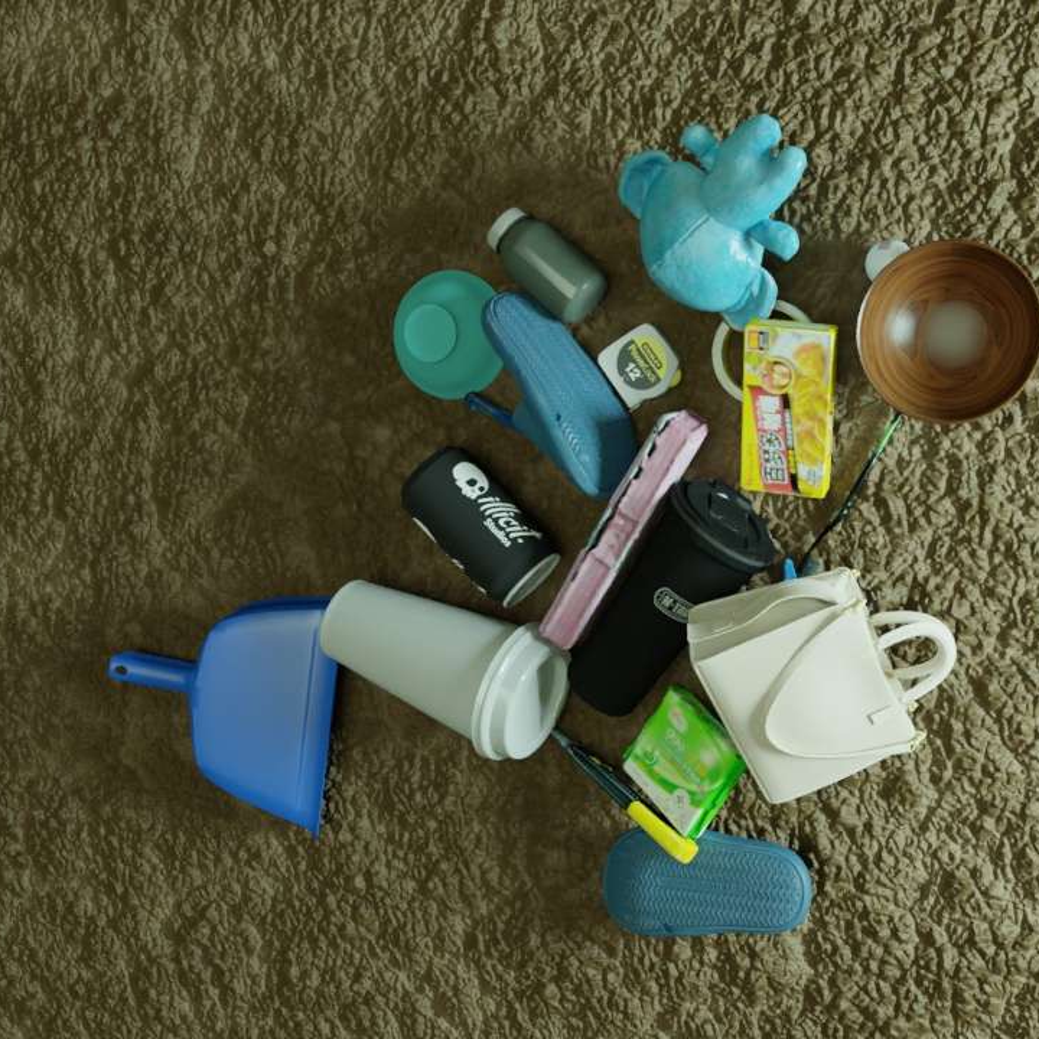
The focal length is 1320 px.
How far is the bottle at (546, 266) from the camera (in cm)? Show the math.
Edges: (496, 219), (595, 308)
True size across the view ≈ 12.0 cm
Size in pixels = √((595 - 496)² + (308 - 219)²) = 133 px
Depth = focal length · true size / size in pixels = 1320 · 12.0 / 133 = 119.1 cm
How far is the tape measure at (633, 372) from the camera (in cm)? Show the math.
Edges: (621, 336), (662, 395)
True size across the view ≈ 6.4 cm
Size in pixels = √((662 - 621)² + (395 - 336)²) = 72 px
Depth = focal length · true size / size in pixels = 1320 · 6.4 / 72 = 117.3 cm
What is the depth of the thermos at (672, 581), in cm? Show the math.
Edges: (749, 501), (571, 689)
True size across the view ≈ 23.0 cm
Size in pixels = √((749 - 571)² + (689 - 501)²) = 259 px
Depth = focal length · true size / size in pixels = 1320 · 23.0 / 259 = 117.2 cm
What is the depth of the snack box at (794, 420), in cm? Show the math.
Edges: (789, 320), (783, 494)
True size across the view ≈ 14.9 cm
Size in pixels = √((789 - 783)² + (494 - 320)²) = 174 px
Depth = focal length · true size / size in pixels = 1320 · 14.9 / 174 = 113.0 cm
